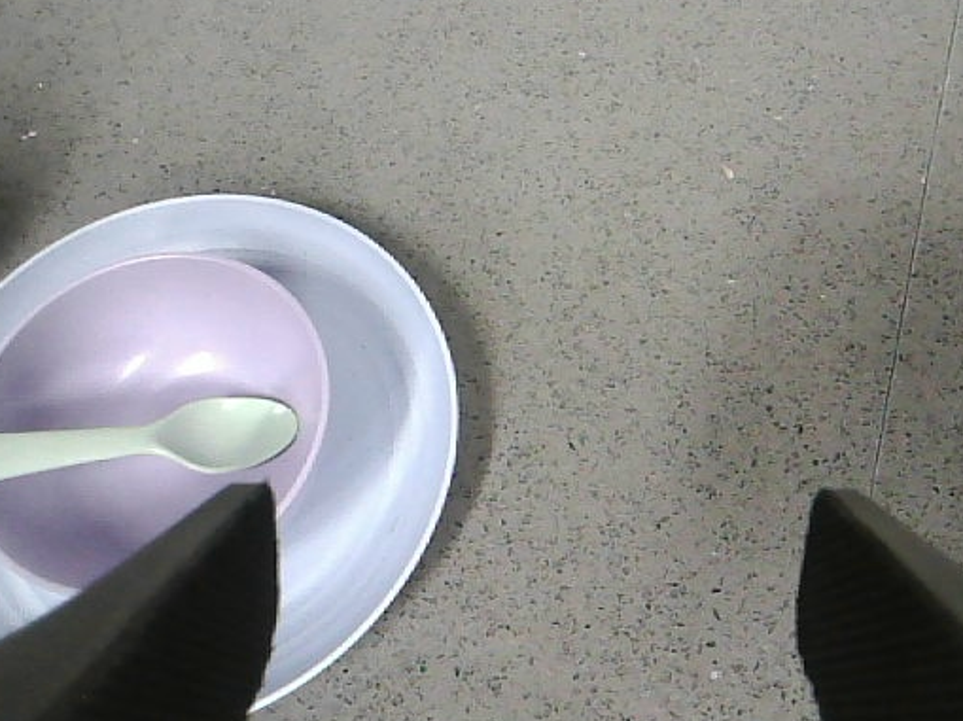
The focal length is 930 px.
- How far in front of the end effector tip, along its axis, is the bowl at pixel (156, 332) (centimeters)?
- Roughly 28.5 centimeters
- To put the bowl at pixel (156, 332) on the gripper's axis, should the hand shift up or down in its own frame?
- Down
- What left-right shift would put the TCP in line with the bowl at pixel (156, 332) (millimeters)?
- Left 172 millimeters
